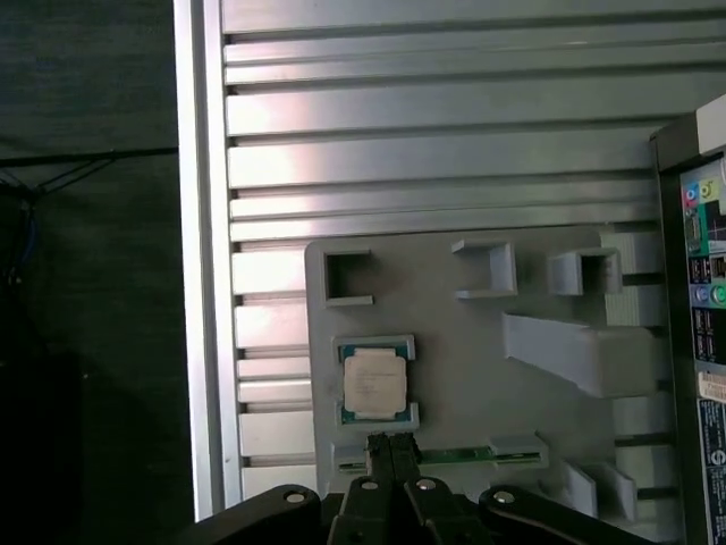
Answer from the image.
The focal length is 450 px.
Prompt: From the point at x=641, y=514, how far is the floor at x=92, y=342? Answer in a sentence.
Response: The segment joining the point at x=641, y=514 and the floor at x=92, y=342 has a length of 123.2 centimetres.

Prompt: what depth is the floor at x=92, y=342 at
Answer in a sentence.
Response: From where the picture was taken, the floor at x=92, y=342 is about 116.3 centimetres away.

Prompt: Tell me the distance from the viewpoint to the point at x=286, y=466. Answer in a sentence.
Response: In this image, the depth of the point at x=286, y=466 is roughly 33.1 centimetres.

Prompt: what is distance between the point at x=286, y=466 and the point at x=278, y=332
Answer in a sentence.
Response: distance from the point at x=286, y=466 to the point at x=278, y=332 is roughly 9.9 centimetres

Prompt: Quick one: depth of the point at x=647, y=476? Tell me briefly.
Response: The depth of the point at x=647, y=476 is 32.9 centimetres.

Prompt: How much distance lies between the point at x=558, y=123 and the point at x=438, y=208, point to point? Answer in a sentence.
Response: The point at x=558, y=123 and the point at x=438, y=208 are 11.3 centimetres apart.

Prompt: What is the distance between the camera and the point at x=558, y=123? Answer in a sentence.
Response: The camera's distance to the point at x=558, y=123 comes out to 34.0 centimetres.

